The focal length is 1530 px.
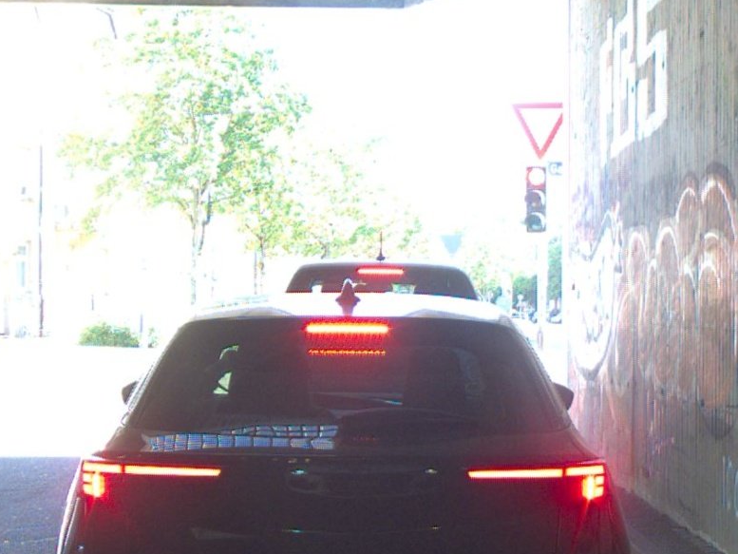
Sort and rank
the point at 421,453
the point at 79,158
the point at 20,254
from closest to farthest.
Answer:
the point at 421,453 → the point at 20,254 → the point at 79,158

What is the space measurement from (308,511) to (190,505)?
1.20 ft

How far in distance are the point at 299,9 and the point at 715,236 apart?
9.23m

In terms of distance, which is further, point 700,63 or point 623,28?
point 623,28

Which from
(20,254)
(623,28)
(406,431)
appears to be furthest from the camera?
(20,254)

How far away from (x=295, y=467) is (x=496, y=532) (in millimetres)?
631

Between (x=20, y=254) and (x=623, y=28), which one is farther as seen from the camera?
(x=20, y=254)

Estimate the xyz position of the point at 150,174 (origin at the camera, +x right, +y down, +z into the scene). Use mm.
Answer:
(-7536, -3382, 53420)

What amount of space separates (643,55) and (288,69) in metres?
44.1

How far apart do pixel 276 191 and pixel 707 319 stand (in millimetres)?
52012

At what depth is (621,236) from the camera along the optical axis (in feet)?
41.7

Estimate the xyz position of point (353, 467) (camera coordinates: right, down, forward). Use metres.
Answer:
(-0.04, 0.49, 4.14)

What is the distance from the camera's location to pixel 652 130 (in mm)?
11427

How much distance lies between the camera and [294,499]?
14.1ft

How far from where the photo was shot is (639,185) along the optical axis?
11.9m

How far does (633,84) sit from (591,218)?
2.43 metres

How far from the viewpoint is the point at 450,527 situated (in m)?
4.26

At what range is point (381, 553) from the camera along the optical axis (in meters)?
4.21

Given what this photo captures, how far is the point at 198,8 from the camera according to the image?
1766cm

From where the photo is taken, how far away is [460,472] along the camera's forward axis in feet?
14.2

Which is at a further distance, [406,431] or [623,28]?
[623,28]

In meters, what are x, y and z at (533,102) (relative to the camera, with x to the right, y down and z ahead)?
(2.12, -2.14, 19.70)

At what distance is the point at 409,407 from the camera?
4426 millimetres
